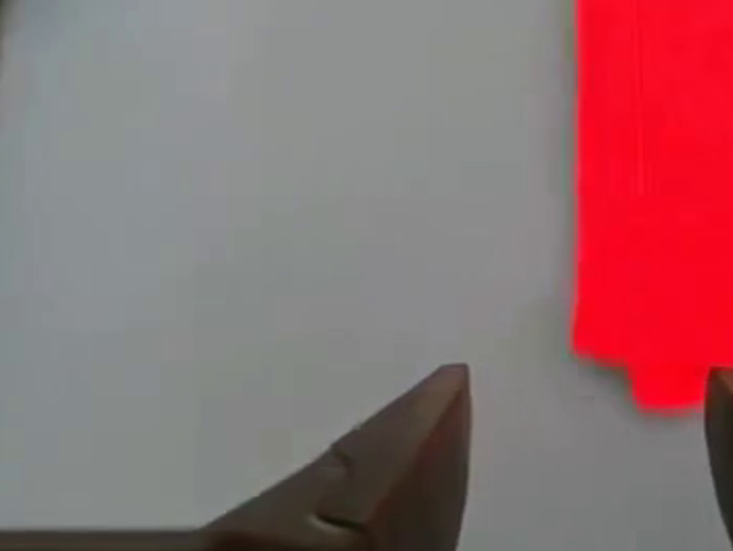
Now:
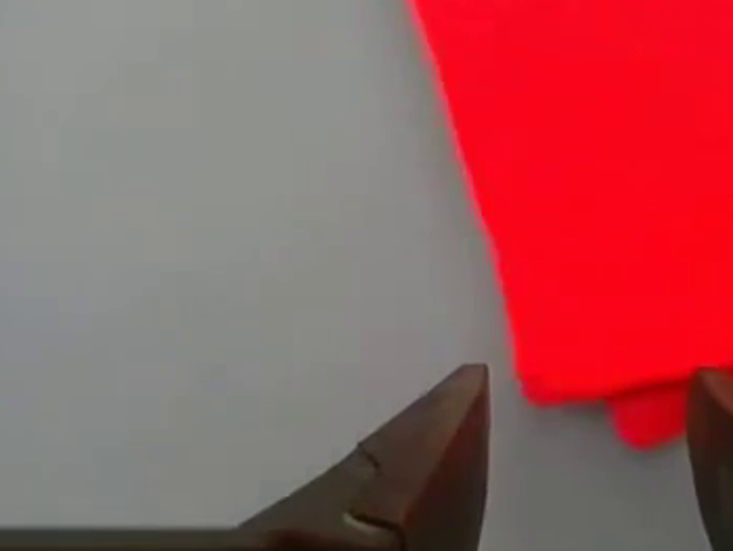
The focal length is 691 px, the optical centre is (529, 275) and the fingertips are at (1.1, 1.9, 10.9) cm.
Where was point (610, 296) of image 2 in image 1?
[667, 298]
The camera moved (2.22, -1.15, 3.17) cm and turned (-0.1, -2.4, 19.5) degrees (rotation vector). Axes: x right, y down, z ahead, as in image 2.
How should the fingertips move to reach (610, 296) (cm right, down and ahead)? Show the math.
Match in image 1: (667, 298)
Lens distortion: small
Corrected for the turn = (667, 298) rotated by (0.1, 2.4, -19.5) degrees = (696, 244)
Disparity in x = 696 - 610 = 86 px
Pixels from centre = 696 - 529 = 167 px
Depth = (focal length * move right - pixels from centre * move ahead) / disparity = (691 * 2.22 - 167 * 3.17) / 86 = (1534.02 - 529.39) / 86 = 1004.63 / 86 = 11.7 cm
Right of the camera = (x - centre x) * depth / focal length = (610 - 529) * 11.7 / 691 = 1.4 cm
Down from the camera = (y - centre y) * depth / focal length = (296 - 275) * 11.7 / 691 = 0.4 cm
Offset = (right, down, depth) - fingertips = (1.4, 0.4, 11.7) - (1.1, 1.9, 10.9) = (0.3, -1.5, 0.8) cm
Would closing now pinch that exact spot? maybe
